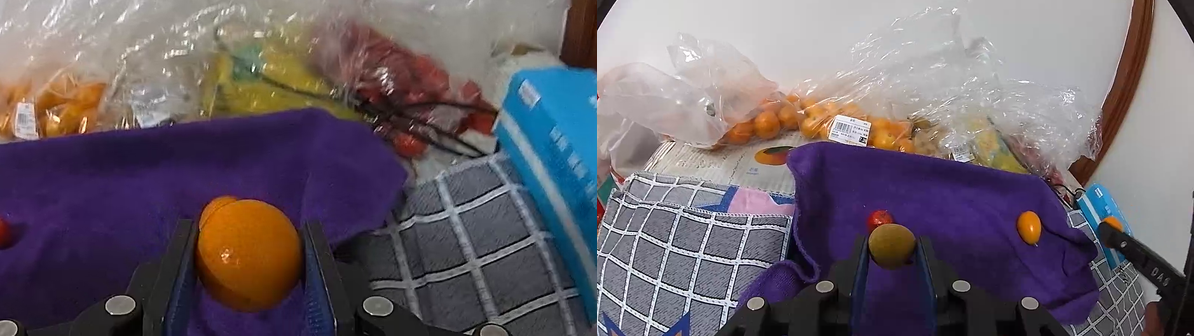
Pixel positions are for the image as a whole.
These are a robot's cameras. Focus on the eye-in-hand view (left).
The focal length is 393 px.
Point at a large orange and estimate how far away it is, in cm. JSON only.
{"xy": [246, 254], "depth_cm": 10.2}
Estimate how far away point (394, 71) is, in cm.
28.6
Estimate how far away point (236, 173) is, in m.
0.275
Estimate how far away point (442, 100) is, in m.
0.269
